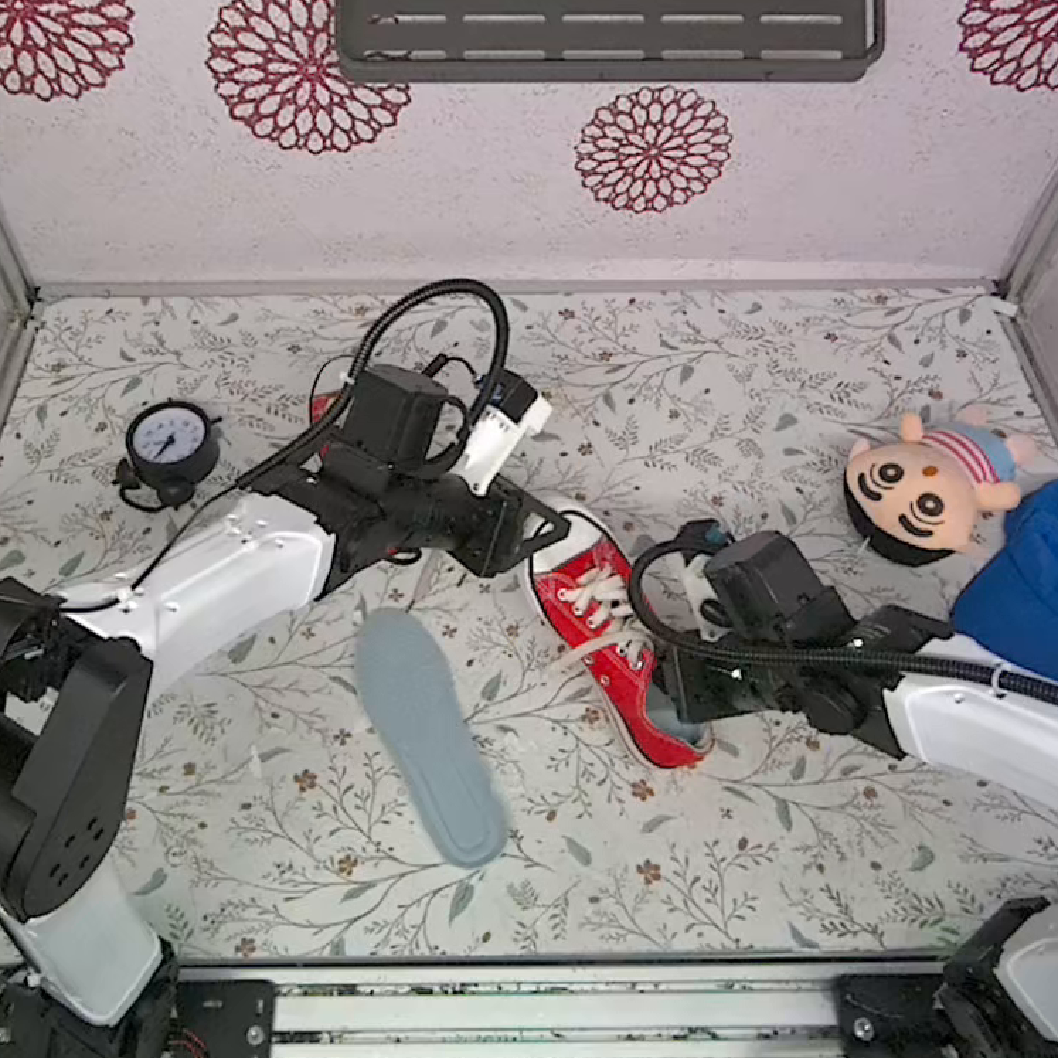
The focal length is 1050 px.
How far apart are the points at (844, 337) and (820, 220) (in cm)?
14.1
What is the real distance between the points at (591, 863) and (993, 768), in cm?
37.1
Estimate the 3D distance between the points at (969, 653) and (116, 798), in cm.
46.3
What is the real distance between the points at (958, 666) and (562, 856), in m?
0.389
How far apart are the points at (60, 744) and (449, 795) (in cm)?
46.6
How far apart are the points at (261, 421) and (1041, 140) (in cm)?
88.9
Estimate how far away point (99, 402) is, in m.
1.137
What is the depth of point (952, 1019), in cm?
68.5
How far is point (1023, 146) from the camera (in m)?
1.138
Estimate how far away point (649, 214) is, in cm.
121.7
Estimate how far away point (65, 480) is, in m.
1.072
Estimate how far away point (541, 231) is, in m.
1.231
